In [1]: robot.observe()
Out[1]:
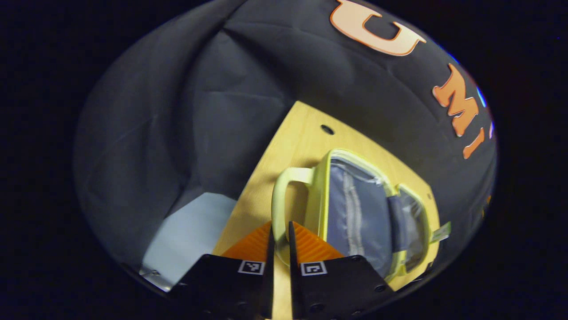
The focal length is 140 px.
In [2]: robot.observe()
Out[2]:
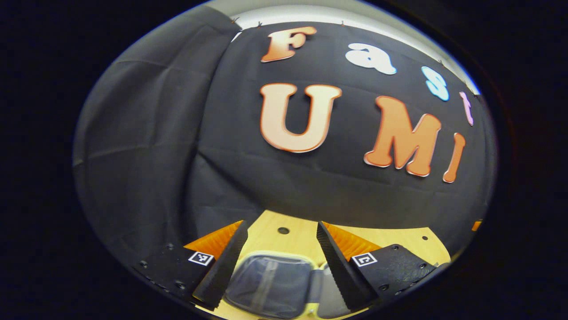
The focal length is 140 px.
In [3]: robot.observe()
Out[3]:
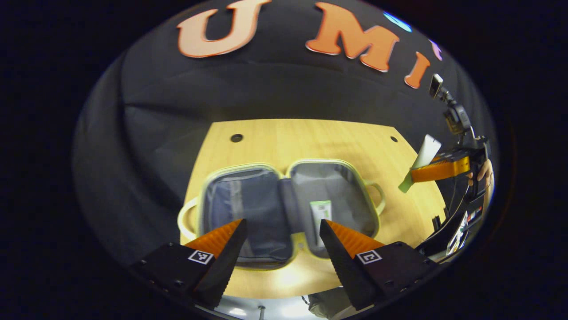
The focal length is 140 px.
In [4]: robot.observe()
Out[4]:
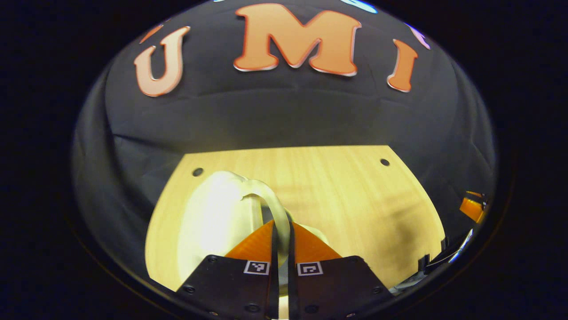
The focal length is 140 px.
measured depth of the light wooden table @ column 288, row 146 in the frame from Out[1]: 0.315 m
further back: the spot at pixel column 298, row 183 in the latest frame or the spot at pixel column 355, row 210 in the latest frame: the spot at pixel column 298, row 183 in the latest frame
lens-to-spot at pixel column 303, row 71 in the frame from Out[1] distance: 0.409 m
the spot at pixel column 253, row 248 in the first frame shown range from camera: 0.085 m
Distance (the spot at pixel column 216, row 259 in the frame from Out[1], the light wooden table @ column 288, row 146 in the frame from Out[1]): 0.281 m
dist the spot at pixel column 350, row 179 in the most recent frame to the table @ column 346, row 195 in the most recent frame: 0.092 m
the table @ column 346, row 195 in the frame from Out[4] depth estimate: 0.466 m
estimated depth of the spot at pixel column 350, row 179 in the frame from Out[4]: 0.524 m
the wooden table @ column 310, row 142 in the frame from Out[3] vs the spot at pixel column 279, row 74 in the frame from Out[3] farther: the wooden table @ column 310, row 142 in the frame from Out[3]
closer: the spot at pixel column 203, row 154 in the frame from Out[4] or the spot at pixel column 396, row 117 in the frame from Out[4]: the spot at pixel column 396, row 117 in the frame from Out[4]
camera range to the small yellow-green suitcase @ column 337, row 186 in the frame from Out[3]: 0.439 m
